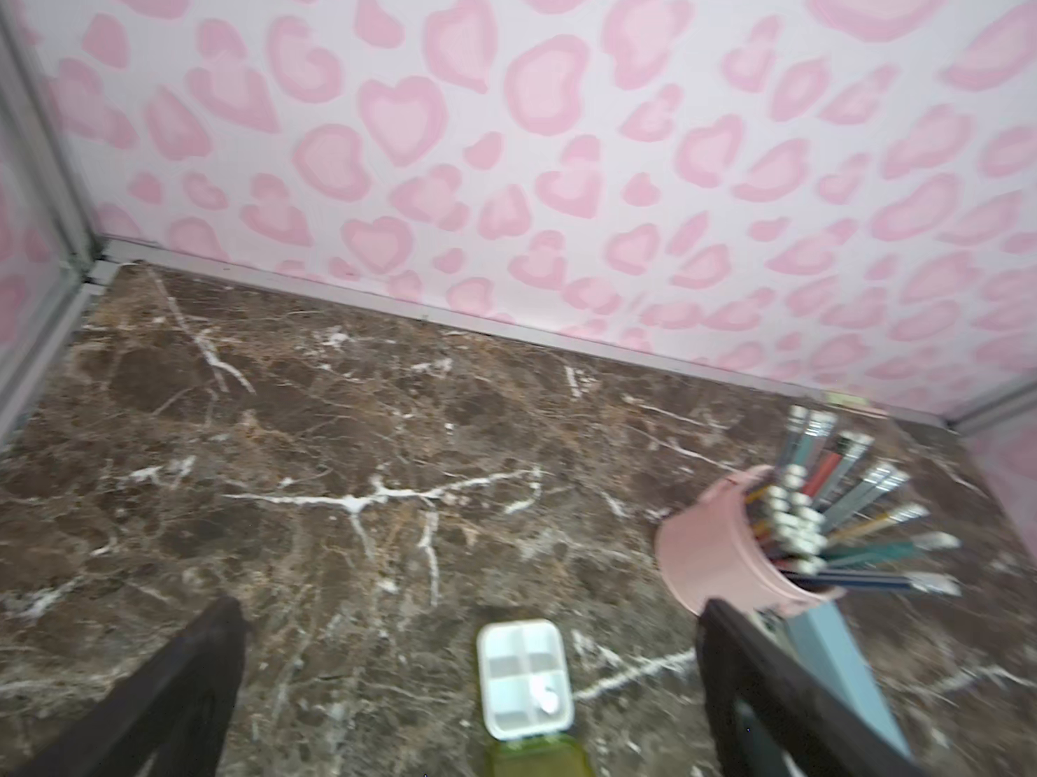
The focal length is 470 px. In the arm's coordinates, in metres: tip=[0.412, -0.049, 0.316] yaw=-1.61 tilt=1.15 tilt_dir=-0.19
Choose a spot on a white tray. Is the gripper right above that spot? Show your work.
White tray: pixel (523, 667)
Spot straight below the gripper: (331, 708)
Offset right in the image: about 0.134 m
Offset up in the image: about 0.023 m
Image right, in the arm's axes = (cos(yaw), sin(yaw)) = (cos(-1.61), sin(-1.61)) = (-0.039, -0.999)
Image up, in the arm's axes = (-sin(yaw), cos(yaw)) = (0.999, -0.039)
Move = offset right * image right + offset up * image up = 0.134 * (-0.039, -0.999) + 0.023 * (0.999, -0.039) = (0.018, -0.135) m
Goal = tip + move = (0.412, -0.049) + (0.018, -0.135) = (0.430, -0.184) m
Length of the move = sqrt(0.018^2 + (-0.135)^2) = 0.136 m
Lined up (within 0.02 m)? 0.136 >= 0.02, so no
